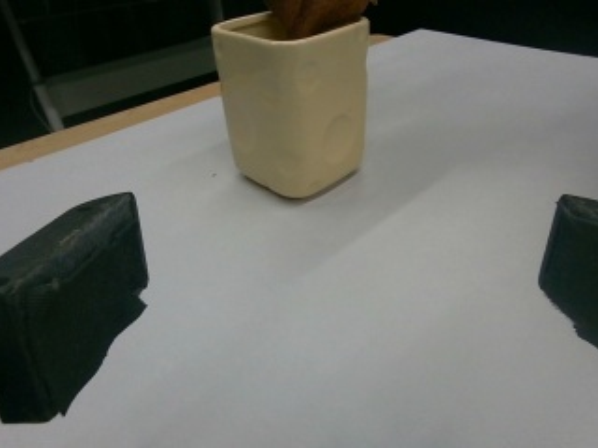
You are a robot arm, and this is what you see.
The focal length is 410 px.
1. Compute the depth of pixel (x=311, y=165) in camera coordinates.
10.6 inches.
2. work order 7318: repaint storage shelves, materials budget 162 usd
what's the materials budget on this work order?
the materials budget is 162 usd.
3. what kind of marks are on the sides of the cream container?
shallow round dimples
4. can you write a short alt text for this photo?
a container with something brown in it stands on a table between two dark gripper fingers.
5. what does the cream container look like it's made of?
it looks like glazed ceramic.
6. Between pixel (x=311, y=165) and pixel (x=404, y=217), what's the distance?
2.8 inches.
